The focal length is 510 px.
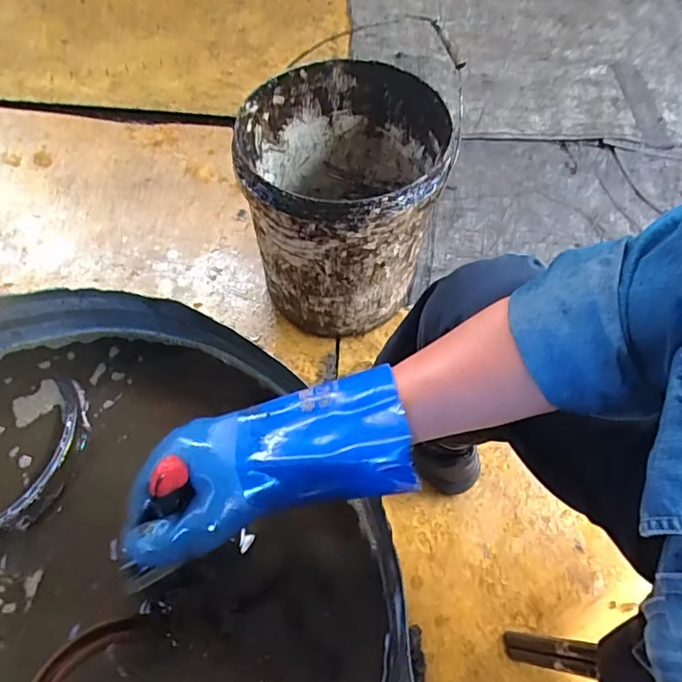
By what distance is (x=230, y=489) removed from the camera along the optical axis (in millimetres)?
328

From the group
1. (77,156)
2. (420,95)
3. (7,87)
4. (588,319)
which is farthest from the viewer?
(7,87)

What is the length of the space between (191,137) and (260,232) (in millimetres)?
475

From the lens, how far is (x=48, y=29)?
1.276 m

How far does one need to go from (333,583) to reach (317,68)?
2.190 feet

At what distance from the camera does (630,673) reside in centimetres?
48.9

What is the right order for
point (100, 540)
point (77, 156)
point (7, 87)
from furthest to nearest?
1. point (7, 87)
2. point (77, 156)
3. point (100, 540)

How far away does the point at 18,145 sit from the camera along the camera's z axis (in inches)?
42.99

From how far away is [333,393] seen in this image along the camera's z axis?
0.351 metres

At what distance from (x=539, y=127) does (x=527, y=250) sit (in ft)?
0.951

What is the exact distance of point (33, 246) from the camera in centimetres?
98.5

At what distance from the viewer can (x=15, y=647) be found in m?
0.415

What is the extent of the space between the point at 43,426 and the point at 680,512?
52.3 cm

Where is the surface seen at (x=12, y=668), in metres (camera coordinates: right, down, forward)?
(-0.267, 0.265, 0.408)

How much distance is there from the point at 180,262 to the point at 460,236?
0.522 meters

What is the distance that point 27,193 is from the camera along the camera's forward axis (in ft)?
3.440

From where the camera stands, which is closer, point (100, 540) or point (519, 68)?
point (100, 540)

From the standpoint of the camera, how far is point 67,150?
107.2 cm

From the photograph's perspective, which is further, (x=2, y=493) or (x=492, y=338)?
(x=2, y=493)

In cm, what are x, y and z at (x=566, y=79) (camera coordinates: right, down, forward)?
(47.9, -55.4, 108.5)

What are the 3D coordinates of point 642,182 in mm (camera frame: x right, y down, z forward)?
(608, -320, 1033)

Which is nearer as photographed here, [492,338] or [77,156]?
[492,338]

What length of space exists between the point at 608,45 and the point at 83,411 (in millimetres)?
1338
